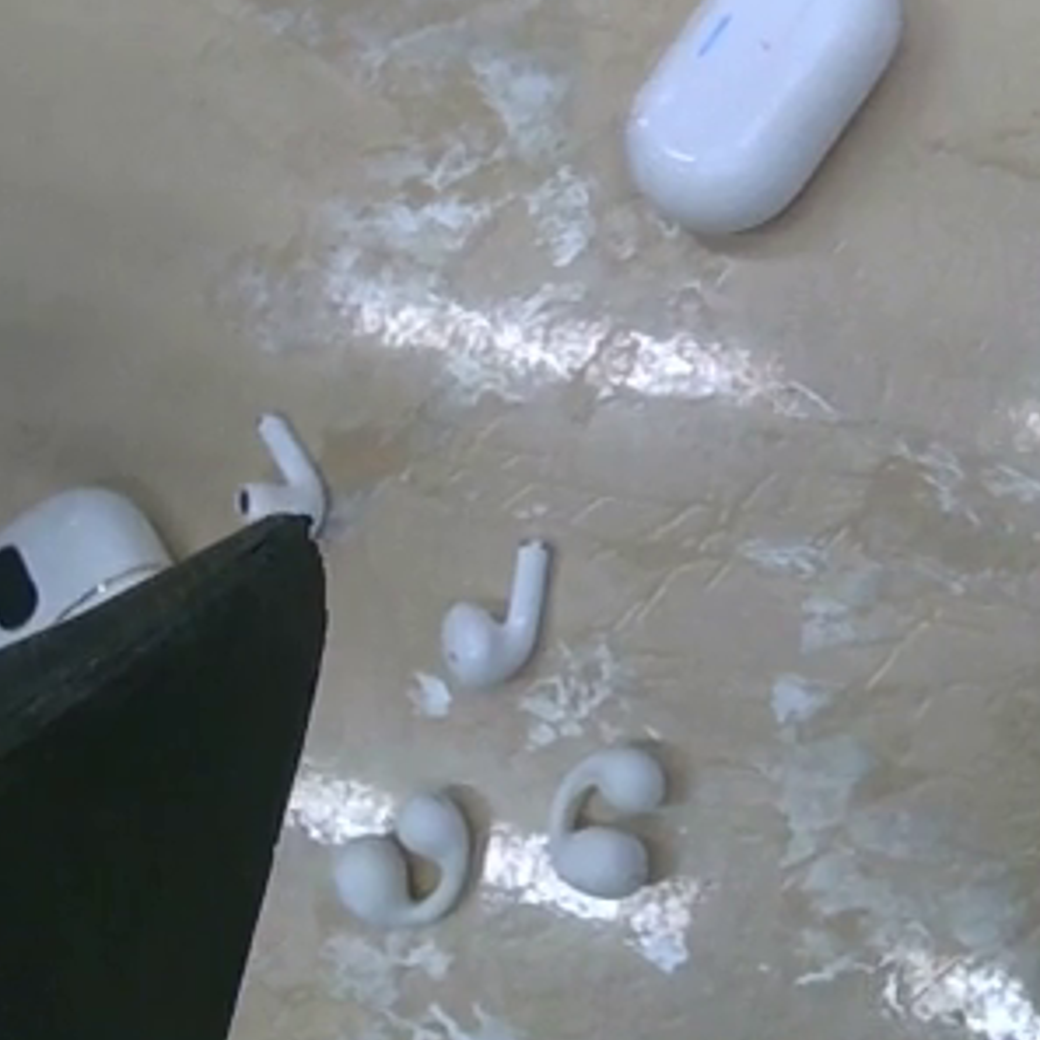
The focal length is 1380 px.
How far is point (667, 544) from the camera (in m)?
0.277
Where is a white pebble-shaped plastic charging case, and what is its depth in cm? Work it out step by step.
Location: (765, 75)
Edges: (688, 25), (841, 131)
Apparent size = √((841 - 688)² + (131 - 25)²) = 186 px
Real size ≈ 3.7 cm
Depth = focal length × real size / apparent size = 1380 × 3.7 / 186 = 27.5 cm
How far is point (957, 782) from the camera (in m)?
0.252
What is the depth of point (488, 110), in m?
0.309
